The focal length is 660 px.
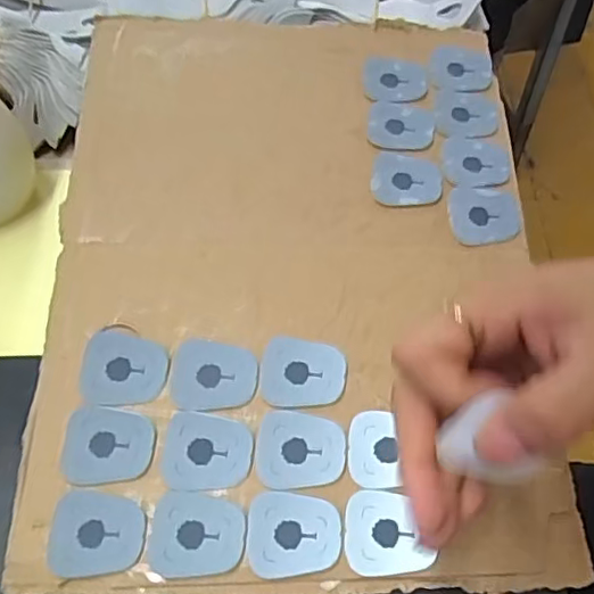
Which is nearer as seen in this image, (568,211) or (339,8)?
(339,8)

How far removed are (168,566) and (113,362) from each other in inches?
3.74

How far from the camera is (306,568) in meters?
0.264

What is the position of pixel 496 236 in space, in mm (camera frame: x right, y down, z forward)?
(107, -32, 348)

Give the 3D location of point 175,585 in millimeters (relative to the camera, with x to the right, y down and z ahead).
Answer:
(-49, 117, 263)

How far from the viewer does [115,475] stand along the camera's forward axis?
0.925ft

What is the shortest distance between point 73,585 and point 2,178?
247 mm

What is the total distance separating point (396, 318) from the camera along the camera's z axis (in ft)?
1.050

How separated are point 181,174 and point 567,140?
52.97 inches

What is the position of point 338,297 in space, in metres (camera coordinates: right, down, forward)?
(0.021, 0.001, 0.325)

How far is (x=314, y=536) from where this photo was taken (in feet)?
0.879

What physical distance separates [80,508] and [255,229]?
6.25 inches

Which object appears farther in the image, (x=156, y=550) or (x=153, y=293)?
(x=153, y=293)

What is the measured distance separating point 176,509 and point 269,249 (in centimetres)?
13.6

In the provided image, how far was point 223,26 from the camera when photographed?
1.337 feet

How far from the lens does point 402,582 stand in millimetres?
264

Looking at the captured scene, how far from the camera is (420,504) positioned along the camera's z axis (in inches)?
8.60

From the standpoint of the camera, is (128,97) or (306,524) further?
(128,97)

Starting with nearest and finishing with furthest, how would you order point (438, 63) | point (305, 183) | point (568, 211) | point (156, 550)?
point (156, 550) < point (305, 183) < point (438, 63) < point (568, 211)

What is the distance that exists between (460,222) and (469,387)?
160 millimetres

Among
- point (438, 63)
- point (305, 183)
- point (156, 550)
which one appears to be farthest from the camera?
point (438, 63)

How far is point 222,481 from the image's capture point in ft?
0.916

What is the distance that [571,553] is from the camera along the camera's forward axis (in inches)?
10.60
